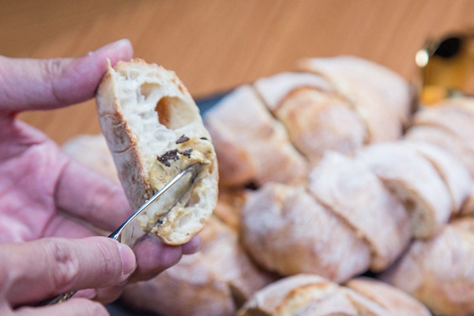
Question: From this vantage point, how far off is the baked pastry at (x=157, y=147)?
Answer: The camera is 13.8 inches from the baked pastry at (x=157, y=147).

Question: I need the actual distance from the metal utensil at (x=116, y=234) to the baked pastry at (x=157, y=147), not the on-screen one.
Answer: I get 1.9 inches.

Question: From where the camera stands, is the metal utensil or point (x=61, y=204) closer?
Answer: It looks like the metal utensil is nearer.

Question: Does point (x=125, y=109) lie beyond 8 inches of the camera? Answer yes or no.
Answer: Yes.

